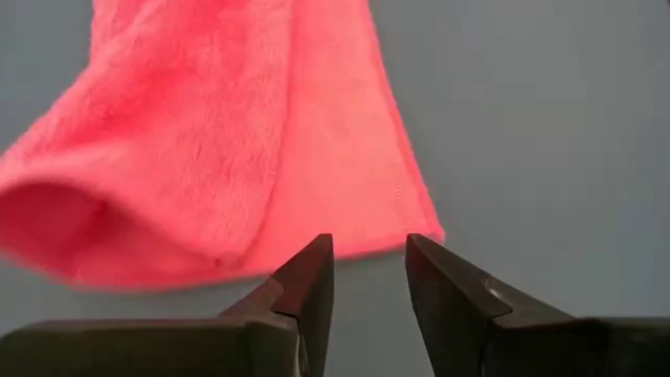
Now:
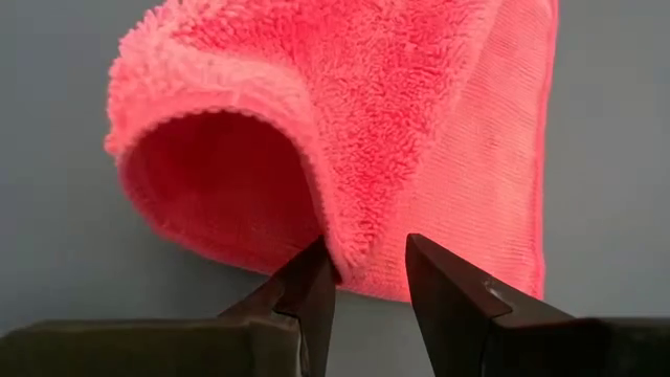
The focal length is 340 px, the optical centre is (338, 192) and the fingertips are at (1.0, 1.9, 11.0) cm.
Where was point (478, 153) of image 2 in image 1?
[329, 128]
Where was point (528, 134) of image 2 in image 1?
[372, 95]
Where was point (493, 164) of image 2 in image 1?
[347, 131]
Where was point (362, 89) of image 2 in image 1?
[202, 132]
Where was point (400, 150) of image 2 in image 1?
[249, 159]
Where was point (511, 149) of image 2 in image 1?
[359, 112]
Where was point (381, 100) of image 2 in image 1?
[221, 131]
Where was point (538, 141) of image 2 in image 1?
[385, 97]
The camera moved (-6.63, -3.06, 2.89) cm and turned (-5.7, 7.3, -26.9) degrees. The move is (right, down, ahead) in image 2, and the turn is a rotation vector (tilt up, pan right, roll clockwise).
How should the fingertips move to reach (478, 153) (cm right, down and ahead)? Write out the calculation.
Same point in image 1: (329, 128)
Lens distortion: small
With the camera's turn undone = (329, 128) rotated by (5.7, -7.3, 26.9) degrees = (325, 86)
Parallax in x = 325 - 478 = -153 px
Pixels from centre = 325 - 338 = -13 px
Depth = (focal length × move right - pixels from centre × move ahead) / parallax = (340 × (-6.63) - (-13) × 2.89) / (-153) = (-2254.2 - (-37.57)) / (-153) = -2216.63 / (-153) = 14.5 cm
Right of the camera = (x - centre x) × depth / focal length = (478 - 338) × 14.5 / 340 = 6.0 cm
Down from the camera = (y - centre y) × depth / focal length = (153 - 192) × 14.5 / 340 = -1.7 cm
Offset = (right, down, depth) - fingertips = (6.0, -1.7, 14.5) - (1.0, 1.9, 11.0) = (5.0, -3.6, 3.5) cm
Between the fingers? no
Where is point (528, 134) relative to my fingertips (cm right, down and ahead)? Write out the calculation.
Same point in image 1: (372, 95)
Lens distortion: small
With the camera's turn undone = (372, 95) rotated by (5.7, -7.3, 26.9) degrees = (379, 77)
Parallax in x = 379 - 528 = -149 px
Pixels from centre = 379 - 338 = 41 px
Depth = (focal length × move right - pixels from centre × move ahead) / parallax = (340 × (-6.63) - 41 × 2.89) / (-149) = (-2254.2 - 118.49) / (-149) = -2372.69 / (-149) = 15.9 cm
Right of the camera = (x - centre x) × depth / focal length = (528 - 338) × 15.9 / 340 = 8.9 cm
Down from the camera = (y - centre y) × depth / focal length = (134 - 192) × 15.9 / 340 = -2.7 cm
Offset = (right, down, depth) - fingertips = (8.9, -2.7, 15.9) - (1.0, 1.9, 11.0) = (7.9, -4.6, 4.9) cm
Between the fingers? no
